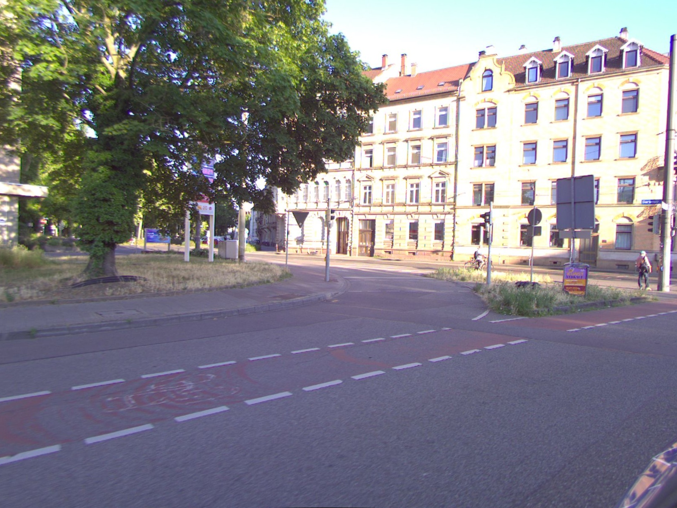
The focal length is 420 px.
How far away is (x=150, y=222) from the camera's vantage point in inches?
679

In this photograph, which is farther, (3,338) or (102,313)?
(102,313)

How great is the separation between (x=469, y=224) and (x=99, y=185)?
34024mm

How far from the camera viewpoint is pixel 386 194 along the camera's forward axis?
4425 cm

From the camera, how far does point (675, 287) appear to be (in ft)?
60.7

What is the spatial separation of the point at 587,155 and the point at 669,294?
22.4m

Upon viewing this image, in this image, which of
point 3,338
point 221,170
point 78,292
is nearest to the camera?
point 3,338

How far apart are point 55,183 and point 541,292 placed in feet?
55.6

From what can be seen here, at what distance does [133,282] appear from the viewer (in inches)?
445

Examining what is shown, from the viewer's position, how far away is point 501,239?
38.0 m

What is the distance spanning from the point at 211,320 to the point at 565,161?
3547cm

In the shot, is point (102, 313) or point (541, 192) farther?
point (541, 192)

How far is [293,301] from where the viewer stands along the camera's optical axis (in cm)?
1158

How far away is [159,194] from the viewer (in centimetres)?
1727

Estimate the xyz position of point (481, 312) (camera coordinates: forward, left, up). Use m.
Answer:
(10.38, -3.49, -1.38)

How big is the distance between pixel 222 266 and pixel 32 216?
24307mm

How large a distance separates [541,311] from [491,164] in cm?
3037

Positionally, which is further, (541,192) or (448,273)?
(541,192)

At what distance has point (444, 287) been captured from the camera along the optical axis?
16504mm

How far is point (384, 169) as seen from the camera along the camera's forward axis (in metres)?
43.7

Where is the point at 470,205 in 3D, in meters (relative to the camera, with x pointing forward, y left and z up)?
(39.18, -12.23, 4.35)

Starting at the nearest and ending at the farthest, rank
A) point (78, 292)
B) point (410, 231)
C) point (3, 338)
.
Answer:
point (3, 338), point (78, 292), point (410, 231)

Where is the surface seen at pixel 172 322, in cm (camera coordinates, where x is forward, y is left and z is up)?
(858, 342, -136)
